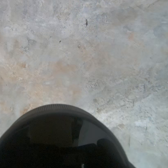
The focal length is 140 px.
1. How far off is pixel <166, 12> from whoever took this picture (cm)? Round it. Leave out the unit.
20
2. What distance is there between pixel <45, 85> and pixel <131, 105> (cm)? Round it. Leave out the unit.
11
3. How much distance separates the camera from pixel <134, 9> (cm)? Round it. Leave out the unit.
20
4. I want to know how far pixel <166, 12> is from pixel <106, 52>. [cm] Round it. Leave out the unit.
9
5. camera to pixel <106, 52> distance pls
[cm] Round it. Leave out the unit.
19
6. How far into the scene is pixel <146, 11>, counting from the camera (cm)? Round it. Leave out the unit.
20
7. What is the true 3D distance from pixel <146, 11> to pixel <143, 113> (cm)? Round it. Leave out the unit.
12
